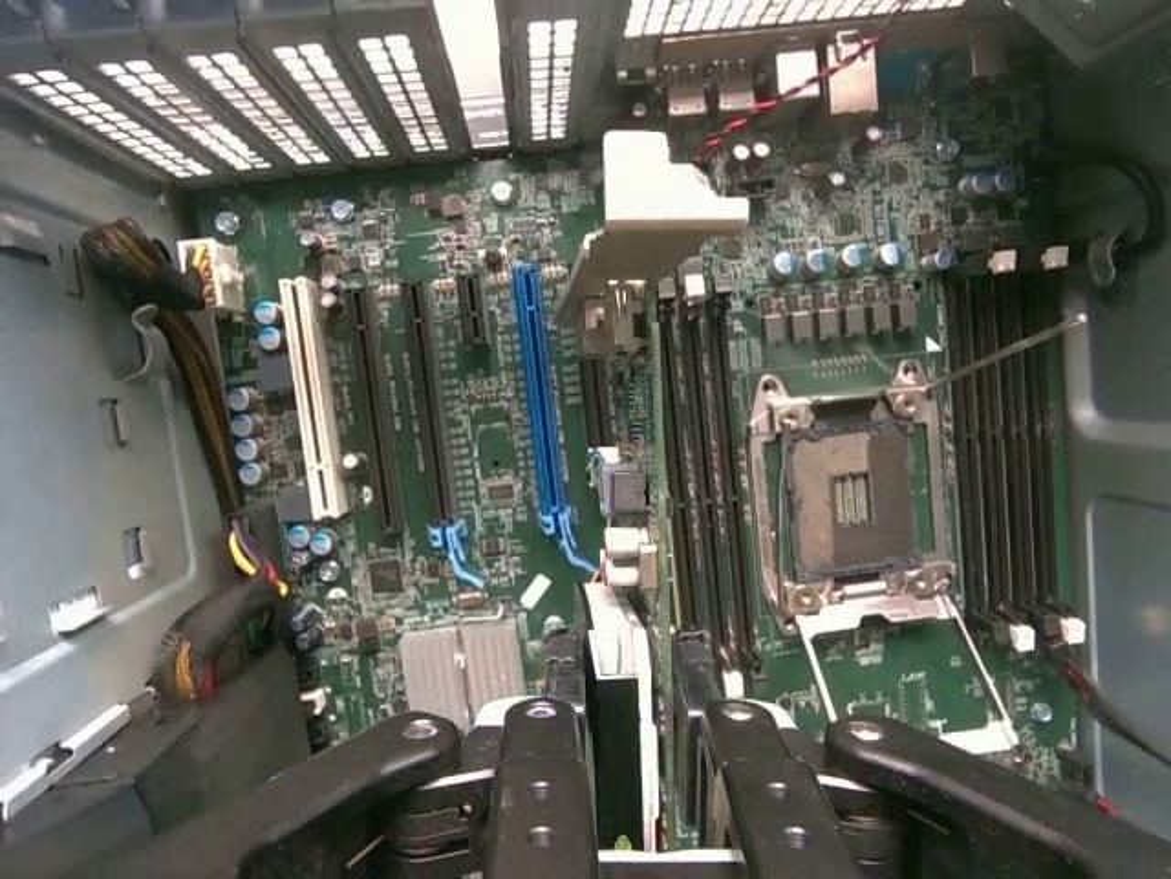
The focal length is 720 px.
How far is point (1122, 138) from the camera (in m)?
0.246
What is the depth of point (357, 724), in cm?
27.8
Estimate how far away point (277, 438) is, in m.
0.267
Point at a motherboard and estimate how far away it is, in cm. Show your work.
Pixel: (751, 420)
Edges: (240, 461), (1060, 412)
Span in the image = √((1060 - 240)² + (461 - 412)²) = 821 px
Actual span ≈ 31.6 cm
Distance = focal length · actual span / span in the image = 720 · 31.6 / 821 = 27.7 cm
